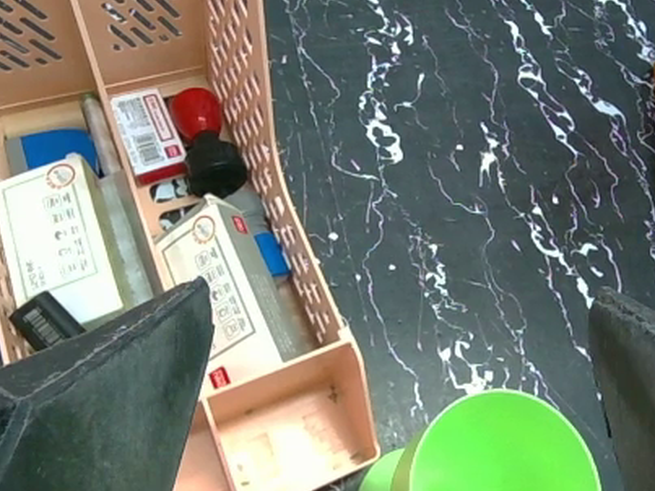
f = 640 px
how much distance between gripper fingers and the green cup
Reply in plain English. From the end effector fingertips to the green cup it is 8.0 inches.
